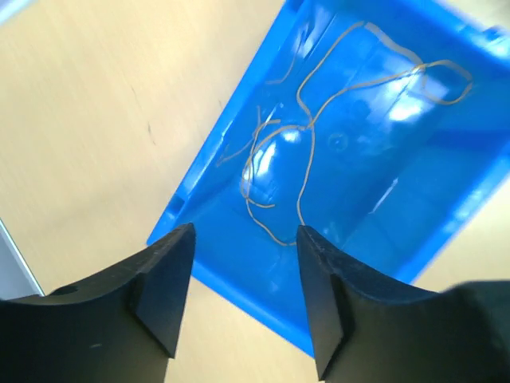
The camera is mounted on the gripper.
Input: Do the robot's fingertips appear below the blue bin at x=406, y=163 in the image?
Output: Yep.
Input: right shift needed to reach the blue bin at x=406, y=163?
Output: yep
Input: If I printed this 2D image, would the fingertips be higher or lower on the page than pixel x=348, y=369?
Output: In the 2D image, the fingertips appear higher than pixel x=348, y=369.
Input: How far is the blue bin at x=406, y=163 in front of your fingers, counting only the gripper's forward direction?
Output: About 114 mm, forward only.
